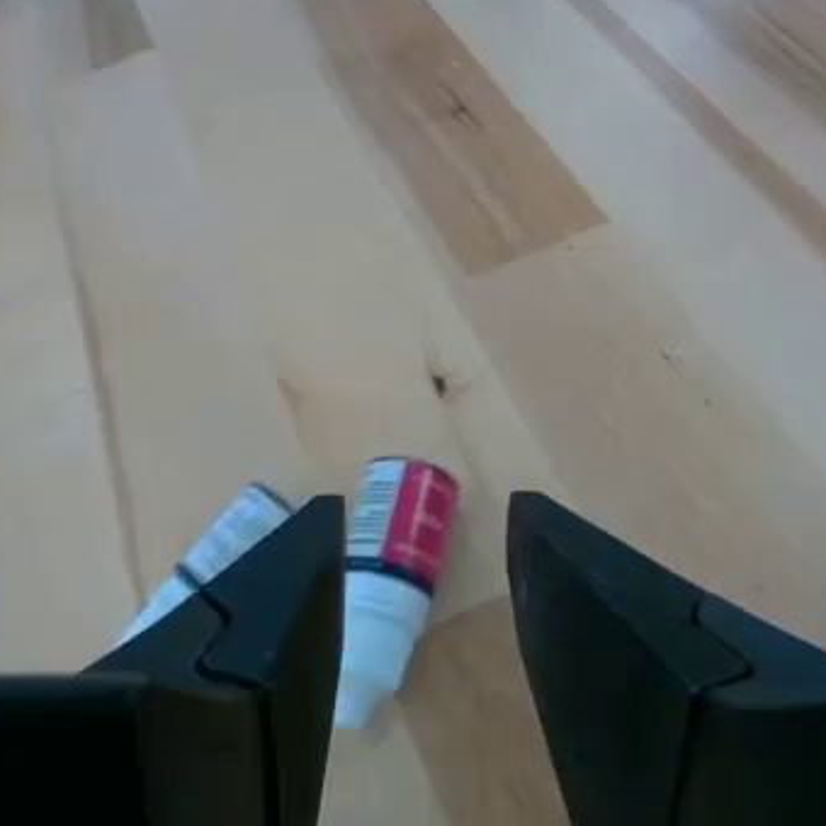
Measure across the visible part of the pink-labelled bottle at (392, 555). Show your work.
Physical span ≈ 4.8 cm
Edges: (348, 726), (418, 461)
Span in the image = √((418 - 348)² + (726 - 461)²) = 274 px
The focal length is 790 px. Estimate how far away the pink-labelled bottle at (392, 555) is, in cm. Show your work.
Distance from the camera = focal length × physical span / span in the image = 790 × 4.8 / 274 = 13.8 cm
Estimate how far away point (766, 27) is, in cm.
21.9
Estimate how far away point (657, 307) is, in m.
0.176
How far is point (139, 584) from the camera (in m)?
0.165
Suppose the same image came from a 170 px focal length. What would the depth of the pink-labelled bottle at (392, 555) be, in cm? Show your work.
Distance from the camera = focal length × physical span / span in the image = 170 × 4.8 / 274 = 3.0 cm
